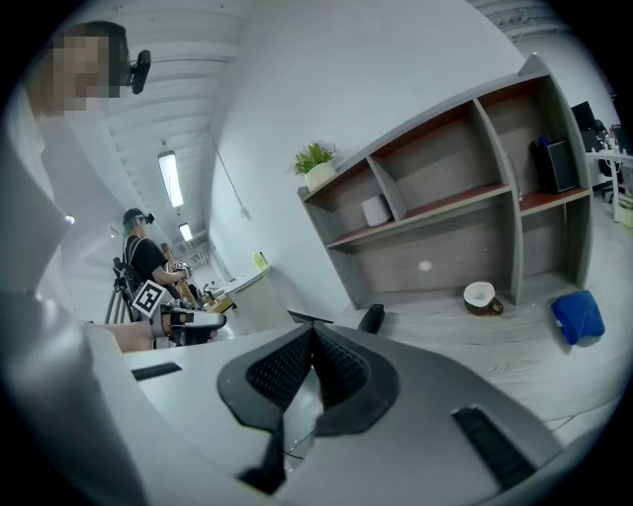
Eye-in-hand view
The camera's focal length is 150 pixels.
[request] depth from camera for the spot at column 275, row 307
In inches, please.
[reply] ~45.4 in
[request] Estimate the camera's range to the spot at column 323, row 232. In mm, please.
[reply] ~620 mm
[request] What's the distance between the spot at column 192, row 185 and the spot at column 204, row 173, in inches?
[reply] ~16.8 in
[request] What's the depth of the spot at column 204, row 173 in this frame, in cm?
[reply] ~213.9 cm
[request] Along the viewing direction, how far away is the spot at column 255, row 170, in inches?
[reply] ~40.4 in
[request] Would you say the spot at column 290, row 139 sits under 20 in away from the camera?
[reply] No
